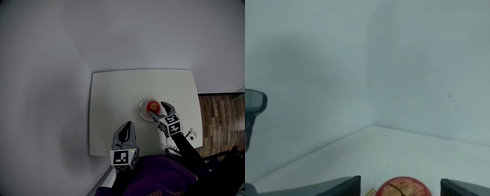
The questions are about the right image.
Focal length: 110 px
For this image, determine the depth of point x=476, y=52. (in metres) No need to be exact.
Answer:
Somewhere near 0.19 m.
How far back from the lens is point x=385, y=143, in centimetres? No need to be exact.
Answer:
The depth is 36 cm.
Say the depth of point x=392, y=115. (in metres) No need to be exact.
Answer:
Point x=392, y=115 sits about 0.47 m away.
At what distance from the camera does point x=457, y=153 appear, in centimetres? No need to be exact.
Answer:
That's 19 cm.
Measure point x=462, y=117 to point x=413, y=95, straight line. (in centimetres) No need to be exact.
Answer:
They're about 19 cm apart.
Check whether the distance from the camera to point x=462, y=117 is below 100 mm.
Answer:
Nope
